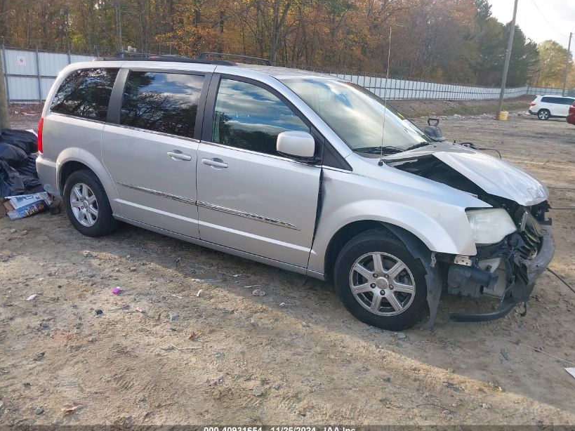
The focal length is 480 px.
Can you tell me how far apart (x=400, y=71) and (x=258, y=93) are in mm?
43319

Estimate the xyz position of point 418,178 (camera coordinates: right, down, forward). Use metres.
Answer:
(0.97, -0.27, 3.61)

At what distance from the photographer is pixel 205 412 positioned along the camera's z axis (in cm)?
281

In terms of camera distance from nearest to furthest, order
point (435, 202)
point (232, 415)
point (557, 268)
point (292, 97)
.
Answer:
1. point (232, 415)
2. point (435, 202)
3. point (292, 97)
4. point (557, 268)

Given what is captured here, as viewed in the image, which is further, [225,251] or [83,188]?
[83,188]

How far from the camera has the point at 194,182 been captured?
4.48 metres

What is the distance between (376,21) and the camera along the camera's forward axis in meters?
39.5

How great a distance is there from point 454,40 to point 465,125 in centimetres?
4186

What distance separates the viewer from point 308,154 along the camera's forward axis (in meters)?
3.75

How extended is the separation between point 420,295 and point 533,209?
158cm

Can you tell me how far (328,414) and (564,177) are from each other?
1040cm

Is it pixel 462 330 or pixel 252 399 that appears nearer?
pixel 252 399

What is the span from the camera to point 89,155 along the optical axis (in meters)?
5.23

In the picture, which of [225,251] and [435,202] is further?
[225,251]

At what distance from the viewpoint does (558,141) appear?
799 inches

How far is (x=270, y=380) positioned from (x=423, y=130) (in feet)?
11.0

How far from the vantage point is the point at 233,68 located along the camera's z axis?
444 cm

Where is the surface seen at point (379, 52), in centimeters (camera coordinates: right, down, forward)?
(783, -1390, 4124)

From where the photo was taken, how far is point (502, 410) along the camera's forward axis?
2950mm

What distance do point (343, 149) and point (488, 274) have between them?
55.9 inches

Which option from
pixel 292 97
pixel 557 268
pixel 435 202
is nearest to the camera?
pixel 435 202

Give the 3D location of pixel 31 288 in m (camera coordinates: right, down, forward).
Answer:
(-2.27, 0.64, 4.27)

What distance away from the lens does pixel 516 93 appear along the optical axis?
256 ft
